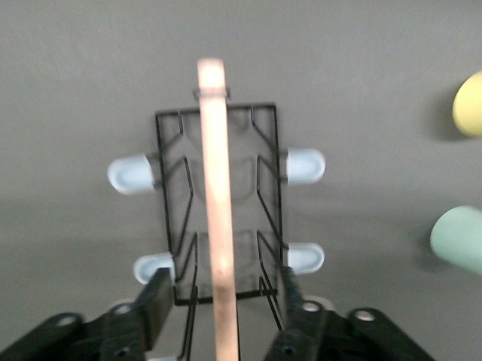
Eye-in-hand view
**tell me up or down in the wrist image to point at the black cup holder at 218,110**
Up.

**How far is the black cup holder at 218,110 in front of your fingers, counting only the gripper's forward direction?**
Approx. 0.7 inches.

